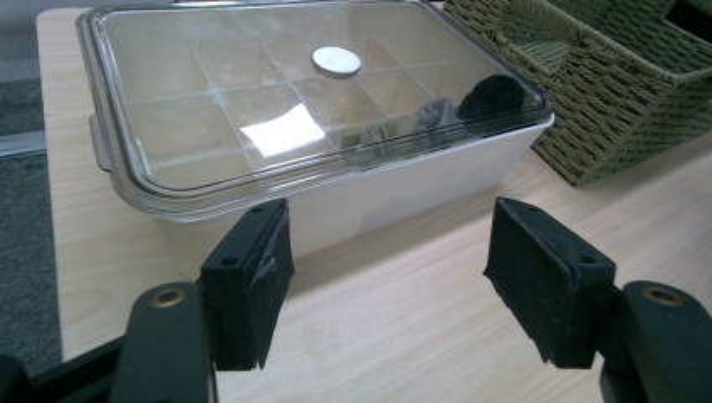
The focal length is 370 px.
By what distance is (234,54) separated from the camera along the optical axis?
312 millimetres

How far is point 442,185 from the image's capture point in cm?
26.5

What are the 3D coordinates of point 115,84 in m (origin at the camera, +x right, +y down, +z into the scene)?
(-0.132, -0.064, 0.198)

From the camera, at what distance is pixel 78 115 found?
288 mm

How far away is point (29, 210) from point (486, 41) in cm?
110.6

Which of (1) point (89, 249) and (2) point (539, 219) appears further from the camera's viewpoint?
(1) point (89, 249)

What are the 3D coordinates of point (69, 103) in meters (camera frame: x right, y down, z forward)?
(-0.234, -0.080, 0.294)

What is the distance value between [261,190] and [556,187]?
0.30 metres

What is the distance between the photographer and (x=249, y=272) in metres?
0.07

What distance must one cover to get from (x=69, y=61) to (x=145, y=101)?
0.16 m

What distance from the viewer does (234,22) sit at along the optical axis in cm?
29.3

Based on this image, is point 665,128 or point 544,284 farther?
point 665,128

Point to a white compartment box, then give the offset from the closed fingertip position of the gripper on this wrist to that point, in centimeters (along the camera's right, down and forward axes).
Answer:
(336, 168), offset (-2.0, -2.5, 7.8)

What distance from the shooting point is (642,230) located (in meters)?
0.33

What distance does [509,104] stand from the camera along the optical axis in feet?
0.93

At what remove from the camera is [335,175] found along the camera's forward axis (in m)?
0.19

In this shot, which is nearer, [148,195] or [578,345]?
[578,345]

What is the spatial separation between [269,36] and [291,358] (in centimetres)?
26.1
